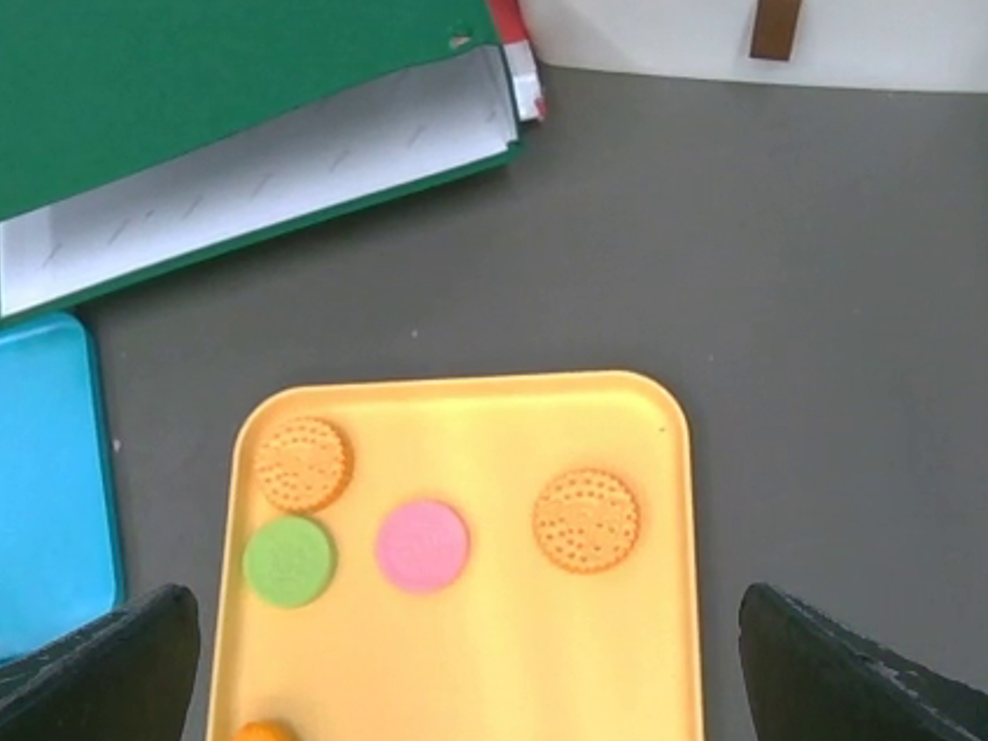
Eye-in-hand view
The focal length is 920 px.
**Sliding the dotted orange round at (x=586, y=518) toward the pink round at (x=425, y=537)? Push it left or right, as the camera sees it?**
left

**After rotating the image 180 degrees, is the dotted orange round at (x=586, y=518) on the right or left of the green round at (x=290, y=553)?**
left

**When the gripper slides sideways to push the green round at (x=290, y=553), which side of the gripper trails, left or right, from the camera's view?**
right

